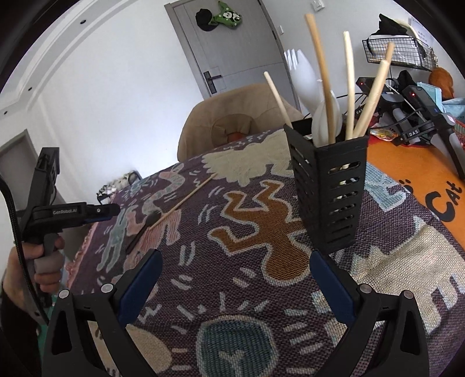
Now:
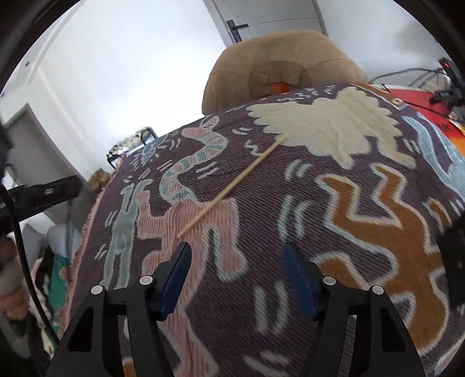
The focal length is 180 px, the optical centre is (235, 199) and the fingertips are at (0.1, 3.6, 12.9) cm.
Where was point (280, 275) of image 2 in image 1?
[194, 239]
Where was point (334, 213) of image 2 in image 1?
[226, 209]
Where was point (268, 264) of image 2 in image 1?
[190, 235]
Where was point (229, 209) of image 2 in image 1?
[177, 214]
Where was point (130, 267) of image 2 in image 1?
[120, 251]
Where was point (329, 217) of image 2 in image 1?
[223, 211]
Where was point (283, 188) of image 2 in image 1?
[206, 201]
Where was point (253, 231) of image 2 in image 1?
[186, 222]
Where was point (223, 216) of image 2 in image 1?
[173, 217]
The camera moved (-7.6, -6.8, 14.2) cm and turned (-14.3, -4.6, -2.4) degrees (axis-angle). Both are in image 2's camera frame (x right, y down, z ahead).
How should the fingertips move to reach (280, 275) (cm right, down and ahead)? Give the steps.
In image 1: (194, 239)
Lens distortion: small
With the camera's turn undone = (194, 239) rotated by (14.3, 4.6, 2.4) degrees = (209, 192)
Disparity in y = 192 - 275 = -83 px
Pixels from centre = 192 - 199 = -7 px
Depth = (focal length × move down - pixels from centre × move ahead) / disparity = (180 × (-6.8) - (-7) × 14.2) / (-83) = (-1224 - (-99.4)) / (-83) = -1124.6 / (-83) = 13.5 cm
Right of the camera ≈ 3.7 cm
Down from the camera ≈ 6.3 cm
Offset = (right, down, depth) - fingertips = (3.7, 6.3, 13.5) - (0.1, 3.6, 12.9) = (3.6, 2.7, 0.6) cm
Between the fingers? no
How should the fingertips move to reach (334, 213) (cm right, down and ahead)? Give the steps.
In image 1: (226, 209)
Lens distortion: too large to triangulate
Estimated depth ≈ 13.9 cm
Right of the camera ≈ 8.6 cm
Down from the camera ≈ 1.2 cm
Offset = (right, down, depth) - fingertips = (8.6, 1.2, 13.9) - (0.1, 3.6, 12.9) = (8.5, -2.4, 1.0) cm
Between the fingers? no
